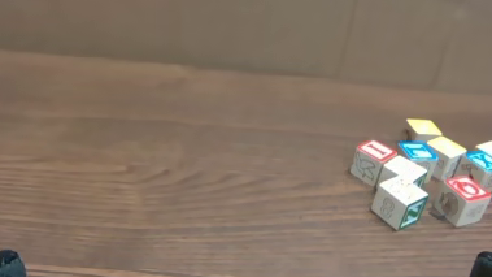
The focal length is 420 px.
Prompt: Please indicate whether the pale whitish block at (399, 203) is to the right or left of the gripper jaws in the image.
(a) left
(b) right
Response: (b) right

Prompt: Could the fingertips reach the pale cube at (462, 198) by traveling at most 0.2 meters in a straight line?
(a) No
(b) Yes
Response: (a) No

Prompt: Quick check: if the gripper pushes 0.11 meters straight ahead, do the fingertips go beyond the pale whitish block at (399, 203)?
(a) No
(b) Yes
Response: (a) No

